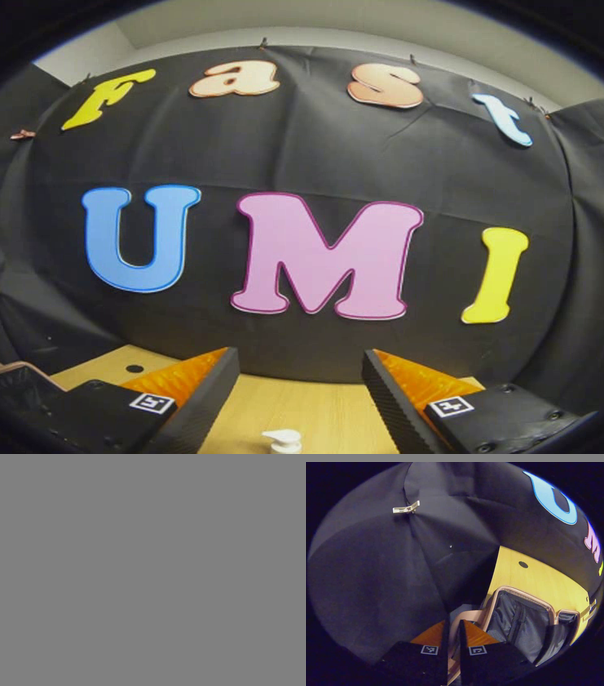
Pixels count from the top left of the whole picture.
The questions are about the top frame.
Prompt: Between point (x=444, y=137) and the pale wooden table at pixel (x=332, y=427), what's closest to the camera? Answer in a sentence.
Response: It looks like the pale wooden table at pixel (x=332, y=427) is nearer.

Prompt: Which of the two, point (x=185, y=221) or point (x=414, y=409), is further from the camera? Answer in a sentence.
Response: The more distant is point (x=185, y=221).

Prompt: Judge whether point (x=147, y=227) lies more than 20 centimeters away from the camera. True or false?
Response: true

